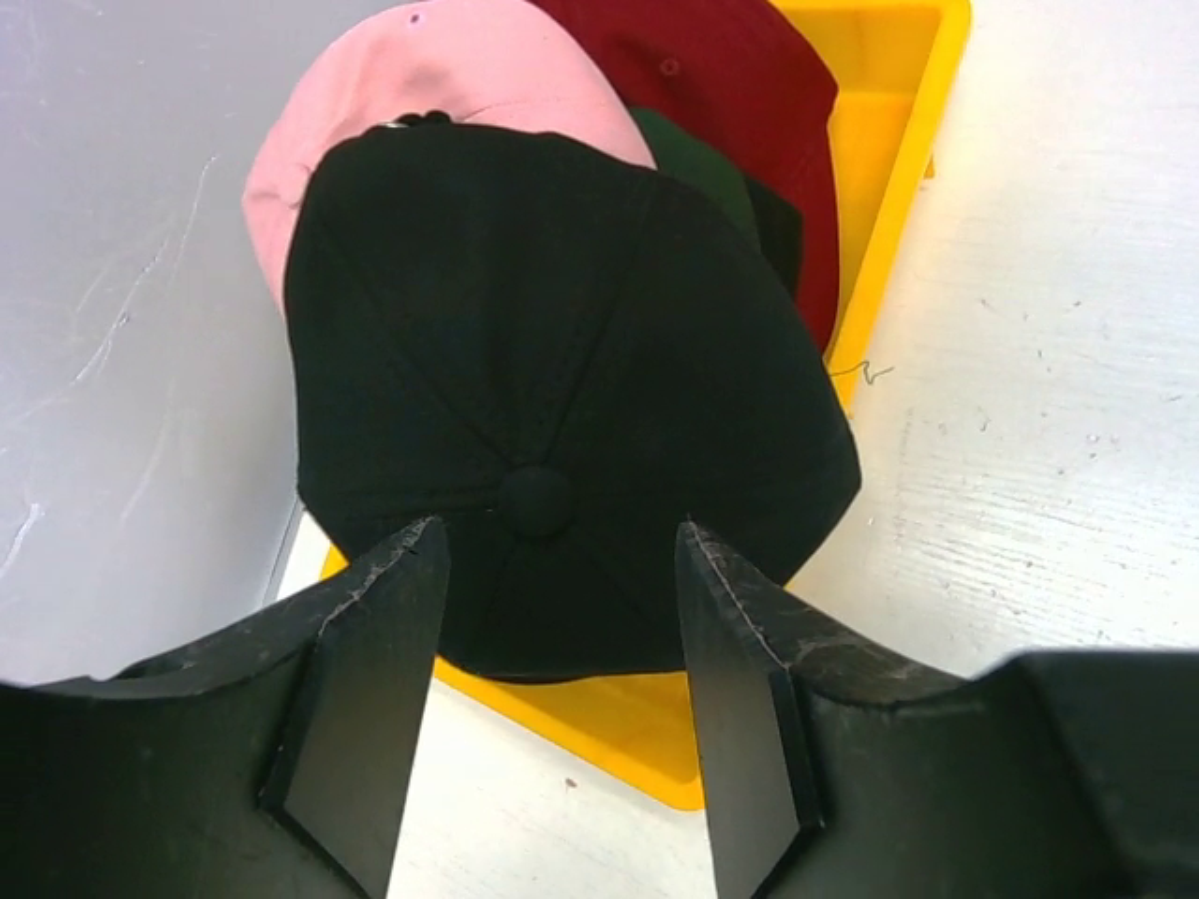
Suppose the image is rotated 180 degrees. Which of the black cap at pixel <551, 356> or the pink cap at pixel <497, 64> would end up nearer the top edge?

the black cap

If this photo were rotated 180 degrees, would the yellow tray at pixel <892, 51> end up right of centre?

no

